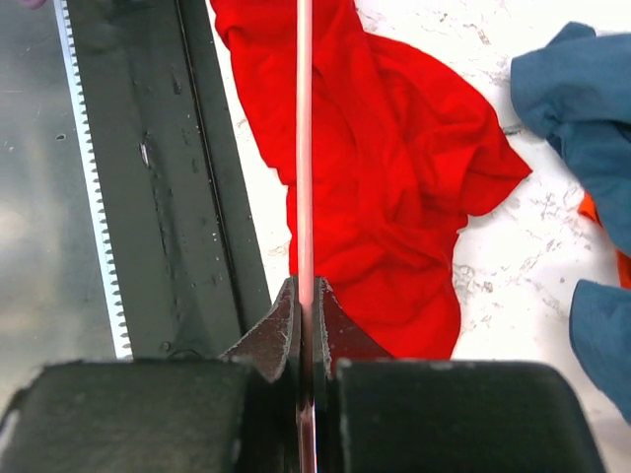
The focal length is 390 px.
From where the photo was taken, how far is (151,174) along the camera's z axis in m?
0.404

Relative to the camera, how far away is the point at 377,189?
352 millimetres

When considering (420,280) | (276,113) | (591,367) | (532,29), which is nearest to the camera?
(591,367)

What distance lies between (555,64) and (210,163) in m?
0.360

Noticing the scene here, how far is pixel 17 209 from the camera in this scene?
0.396m

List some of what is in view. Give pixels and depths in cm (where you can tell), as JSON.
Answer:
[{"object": "wire", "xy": [304, 148]}, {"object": "t-shirt", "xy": [394, 148], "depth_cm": 37.6}]

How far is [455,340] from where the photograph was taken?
38.8cm

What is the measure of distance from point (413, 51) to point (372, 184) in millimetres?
174

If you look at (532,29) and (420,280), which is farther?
(532,29)

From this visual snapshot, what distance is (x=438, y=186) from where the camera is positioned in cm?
36.5

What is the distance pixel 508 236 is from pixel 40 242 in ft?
1.616

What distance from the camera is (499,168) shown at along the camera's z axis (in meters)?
0.393

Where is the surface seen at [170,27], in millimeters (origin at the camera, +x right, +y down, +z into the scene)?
(-159, -232, 421)

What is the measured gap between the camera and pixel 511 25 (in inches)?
17.19

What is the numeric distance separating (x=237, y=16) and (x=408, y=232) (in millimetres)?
264

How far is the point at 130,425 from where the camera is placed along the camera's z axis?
0.031 meters

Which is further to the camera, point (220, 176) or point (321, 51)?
point (220, 176)

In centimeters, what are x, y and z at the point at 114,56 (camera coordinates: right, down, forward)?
(-21.6, -19.6, 41.4)
